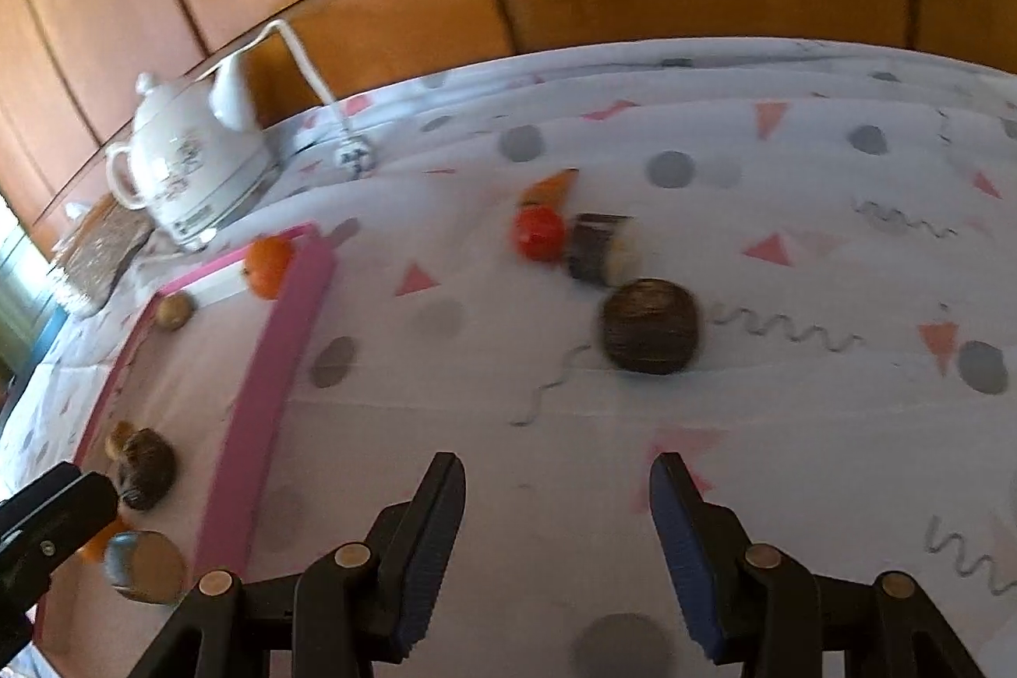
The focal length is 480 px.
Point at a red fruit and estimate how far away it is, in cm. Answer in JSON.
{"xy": [538, 232], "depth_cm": 22.9}
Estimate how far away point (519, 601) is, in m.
0.14
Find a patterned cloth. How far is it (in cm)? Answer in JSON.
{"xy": [937, 264], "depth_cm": 18.5}
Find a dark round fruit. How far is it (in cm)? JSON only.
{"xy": [651, 320], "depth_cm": 17.8}
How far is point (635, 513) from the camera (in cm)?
15.0
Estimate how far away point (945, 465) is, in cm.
12.8
